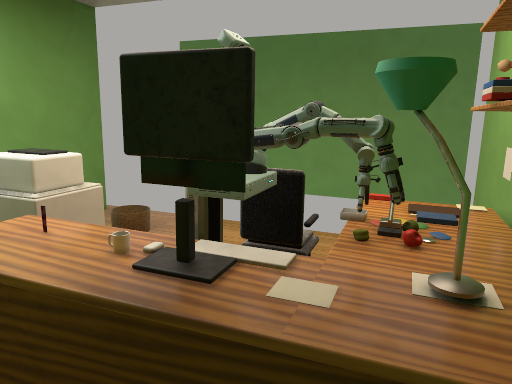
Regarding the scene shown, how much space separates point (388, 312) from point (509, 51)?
8.714 ft

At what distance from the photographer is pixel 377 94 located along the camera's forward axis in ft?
20.036

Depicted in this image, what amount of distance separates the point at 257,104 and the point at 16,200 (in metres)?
4.857

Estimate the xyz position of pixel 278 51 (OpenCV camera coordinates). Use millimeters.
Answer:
(384, -2399, 6565)

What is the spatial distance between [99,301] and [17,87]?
378.8 cm

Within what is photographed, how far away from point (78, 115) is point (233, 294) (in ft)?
14.464

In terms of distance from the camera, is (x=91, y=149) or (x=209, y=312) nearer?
(x=209, y=312)

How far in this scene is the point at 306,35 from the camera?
6.350 metres

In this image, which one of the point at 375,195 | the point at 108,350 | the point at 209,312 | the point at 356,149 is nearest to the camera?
the point at 209,312

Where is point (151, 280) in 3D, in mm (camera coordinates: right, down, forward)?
(-389, 329, 1431)

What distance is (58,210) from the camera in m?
2.710

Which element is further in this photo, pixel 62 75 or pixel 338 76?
pixel 338 76

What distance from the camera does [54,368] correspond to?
1.523 m

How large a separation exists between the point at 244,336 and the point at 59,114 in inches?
175.46

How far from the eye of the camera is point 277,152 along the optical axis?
688.6 centimetres

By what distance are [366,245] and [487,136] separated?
7.495 feet

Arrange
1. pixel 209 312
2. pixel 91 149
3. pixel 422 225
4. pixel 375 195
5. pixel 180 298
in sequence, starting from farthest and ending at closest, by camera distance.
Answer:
pixel 91 149 > pixel 375 195 > pixel 422 225 > pixel 180 298 > pixel 209 312

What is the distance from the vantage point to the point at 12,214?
2.632 metres

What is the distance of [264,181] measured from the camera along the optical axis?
2.109 meters

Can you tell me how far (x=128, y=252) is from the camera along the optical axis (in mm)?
1716

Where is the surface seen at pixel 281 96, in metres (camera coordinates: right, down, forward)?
(0.443, -1.660, 6.682)

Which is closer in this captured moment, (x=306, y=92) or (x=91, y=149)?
(x=91, y=149)

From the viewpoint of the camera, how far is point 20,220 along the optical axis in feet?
7.186
